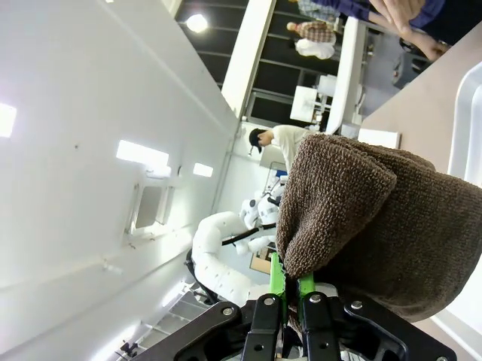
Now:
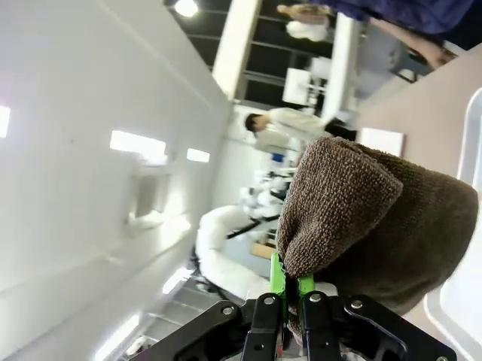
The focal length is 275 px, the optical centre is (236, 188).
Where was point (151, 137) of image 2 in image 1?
[156, 148]
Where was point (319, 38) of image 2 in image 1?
[326, 56]
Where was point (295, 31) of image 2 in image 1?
[303, 48]
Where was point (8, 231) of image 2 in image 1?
[7, 228]
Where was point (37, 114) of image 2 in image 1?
[43, 116]
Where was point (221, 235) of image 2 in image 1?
[216, 239]
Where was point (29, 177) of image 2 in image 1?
[32, 177]
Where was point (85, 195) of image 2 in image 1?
[86, 201]
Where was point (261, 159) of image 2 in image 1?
[265, 176]
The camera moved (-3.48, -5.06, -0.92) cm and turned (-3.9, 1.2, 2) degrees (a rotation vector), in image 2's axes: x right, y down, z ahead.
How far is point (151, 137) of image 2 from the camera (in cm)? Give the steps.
Match in image 1: (156, 148)
Lens distortion: small
Without the rotation = (156, 148) rotated by (3.9, -1.2, -2) degrees = (147, 131)
Disparity in y = 131 - 137 = -6 px, too small to triangulate
Estimated depth ≈ 306.4 cm
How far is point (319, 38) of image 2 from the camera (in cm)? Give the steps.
Match in image 1: (326, 56)
Lens distortion: too large to triangulate
Estimated depth ≈ 467.7 cm
